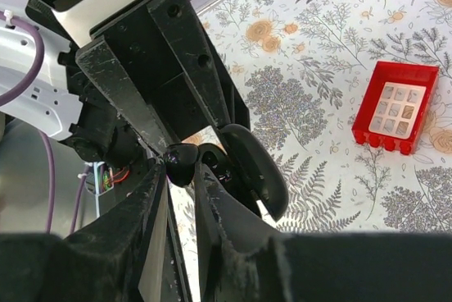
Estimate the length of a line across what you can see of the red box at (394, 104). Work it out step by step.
Real size: about 10.2 cm
Endpoints: (381, 145), (408, 64)
Size in the image = sqrt((408 - 381)^2 + (145 - 64)^2) = 85 px
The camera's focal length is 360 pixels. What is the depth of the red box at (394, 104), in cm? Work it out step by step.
Depth = focal length * real size / size in the image = 360 * 10.2 / 85 = 43.2 cm
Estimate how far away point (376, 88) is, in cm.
43.2
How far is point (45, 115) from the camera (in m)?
0.469
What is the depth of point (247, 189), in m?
0.172
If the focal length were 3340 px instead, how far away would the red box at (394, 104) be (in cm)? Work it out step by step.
Depth = focal length * real size / size in the image = 3340 * 10.2 / 85 = 400.8 cm
